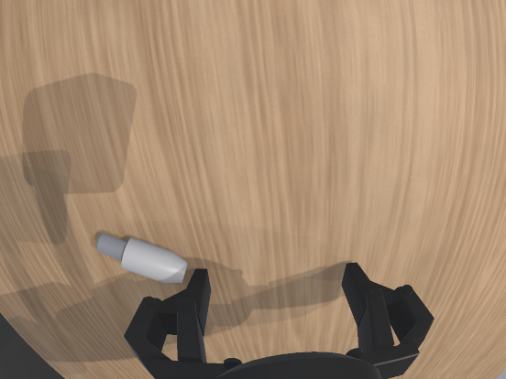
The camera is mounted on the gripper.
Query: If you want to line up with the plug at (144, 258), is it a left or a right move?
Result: Left.
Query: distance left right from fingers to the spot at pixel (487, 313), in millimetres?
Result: 206 millimetres right.
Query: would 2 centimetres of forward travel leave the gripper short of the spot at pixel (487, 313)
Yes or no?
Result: No.
